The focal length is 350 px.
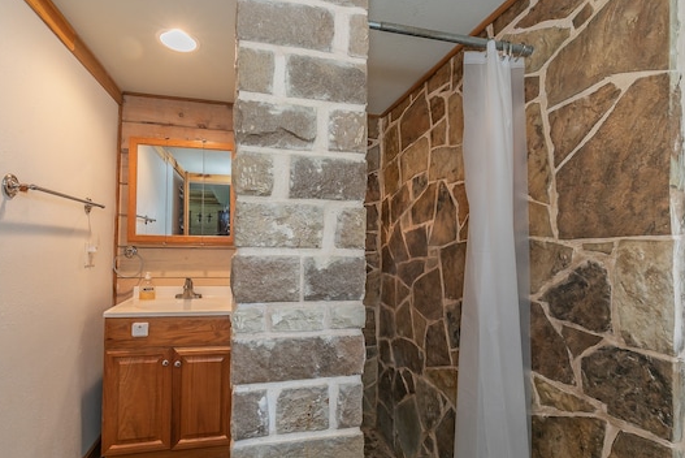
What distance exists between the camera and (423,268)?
6.27ft

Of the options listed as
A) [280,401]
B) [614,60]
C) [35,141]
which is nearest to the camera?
[280,401]

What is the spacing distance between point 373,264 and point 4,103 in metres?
2.08

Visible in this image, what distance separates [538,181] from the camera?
1.23 meters

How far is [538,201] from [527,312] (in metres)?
0.39

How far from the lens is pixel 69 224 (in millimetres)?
1637

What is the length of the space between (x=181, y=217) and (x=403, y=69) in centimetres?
169

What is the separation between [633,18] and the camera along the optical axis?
960 mm

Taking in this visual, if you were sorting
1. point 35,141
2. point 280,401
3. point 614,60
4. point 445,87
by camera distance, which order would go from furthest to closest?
point 445,87 → point 35,141 → point 614,60 → point 280,401

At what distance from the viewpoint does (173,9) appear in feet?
4.74

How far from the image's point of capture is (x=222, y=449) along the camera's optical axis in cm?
195

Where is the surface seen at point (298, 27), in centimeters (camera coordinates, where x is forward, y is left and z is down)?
(70, 9, -40)

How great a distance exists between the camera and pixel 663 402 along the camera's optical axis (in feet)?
2.75

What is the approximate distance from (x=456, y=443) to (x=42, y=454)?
170cm

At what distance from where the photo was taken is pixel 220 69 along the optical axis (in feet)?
6.42

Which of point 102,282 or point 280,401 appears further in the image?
point 102,282

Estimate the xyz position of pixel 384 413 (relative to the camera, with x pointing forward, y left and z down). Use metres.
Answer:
(2.30, -0.27, 1.22)

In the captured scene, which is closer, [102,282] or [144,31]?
[144,31]

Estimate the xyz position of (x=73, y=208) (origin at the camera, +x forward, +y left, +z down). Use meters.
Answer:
(1.67, 1.35, -0.10)

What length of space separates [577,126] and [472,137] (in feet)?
0.97

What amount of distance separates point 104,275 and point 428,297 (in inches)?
75.7

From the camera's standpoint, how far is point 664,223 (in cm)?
86
